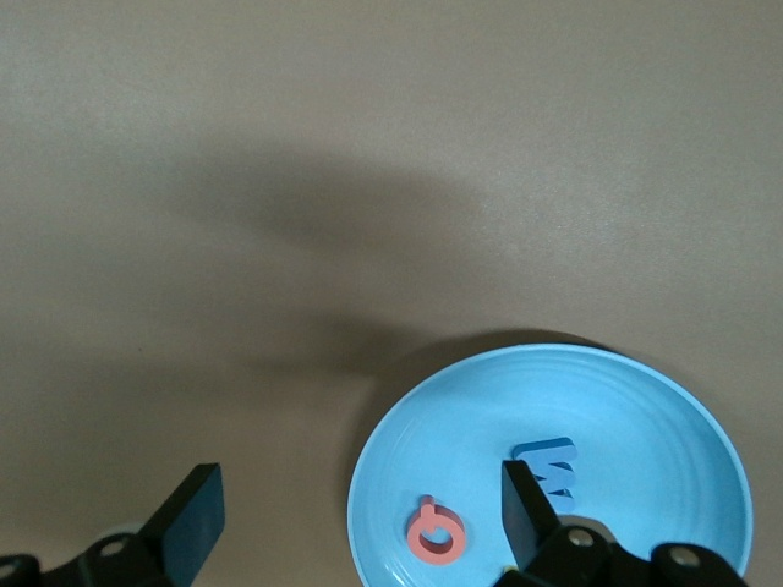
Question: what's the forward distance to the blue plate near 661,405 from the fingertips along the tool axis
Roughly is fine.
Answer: Close to 7 cm.

